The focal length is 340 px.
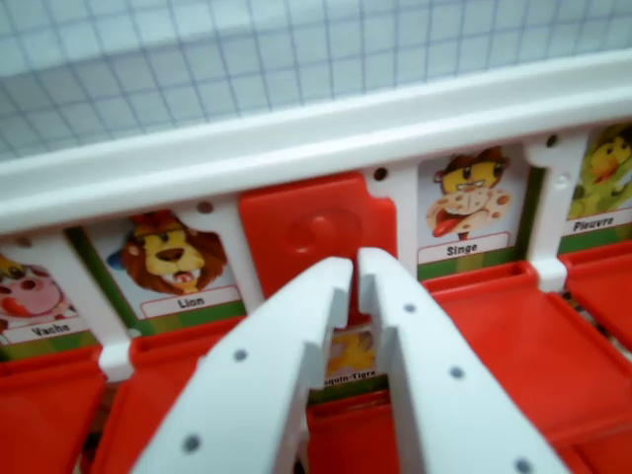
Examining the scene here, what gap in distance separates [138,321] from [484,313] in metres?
0.074

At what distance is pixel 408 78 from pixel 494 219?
38mm

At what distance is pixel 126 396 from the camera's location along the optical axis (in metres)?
0.066

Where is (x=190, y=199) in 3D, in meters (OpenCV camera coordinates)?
(-0.022, -0.005, 0.057)

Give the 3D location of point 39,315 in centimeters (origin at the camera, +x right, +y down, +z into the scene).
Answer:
(-5.9, 1.9, 7.2)

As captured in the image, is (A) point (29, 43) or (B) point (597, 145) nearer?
(A) point (29, 43)

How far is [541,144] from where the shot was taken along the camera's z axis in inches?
2.37

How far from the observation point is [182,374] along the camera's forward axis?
68mm

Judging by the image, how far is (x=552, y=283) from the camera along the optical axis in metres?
0.073

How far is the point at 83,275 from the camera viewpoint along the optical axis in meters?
0.063

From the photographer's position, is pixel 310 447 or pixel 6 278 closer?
pixel 6 278

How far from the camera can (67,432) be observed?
6.1 centimetres

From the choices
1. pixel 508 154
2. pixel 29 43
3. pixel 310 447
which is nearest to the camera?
pixel 29 43

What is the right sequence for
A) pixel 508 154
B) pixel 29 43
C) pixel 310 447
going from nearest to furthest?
pixel 29 43 < pixel 508 154 < pixel 310 447

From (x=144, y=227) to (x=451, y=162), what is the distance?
0.196 feet

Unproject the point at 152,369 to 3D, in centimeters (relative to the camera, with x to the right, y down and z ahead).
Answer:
(-3.4, 2.9, 7.0)

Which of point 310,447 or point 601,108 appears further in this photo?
point 310,447

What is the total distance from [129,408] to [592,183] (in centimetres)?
10.3

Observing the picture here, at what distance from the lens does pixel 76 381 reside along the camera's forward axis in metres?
0.070

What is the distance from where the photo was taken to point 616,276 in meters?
0.071

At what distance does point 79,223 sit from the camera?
0.198ft

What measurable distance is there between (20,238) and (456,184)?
0.079m

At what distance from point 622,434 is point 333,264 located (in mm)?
82
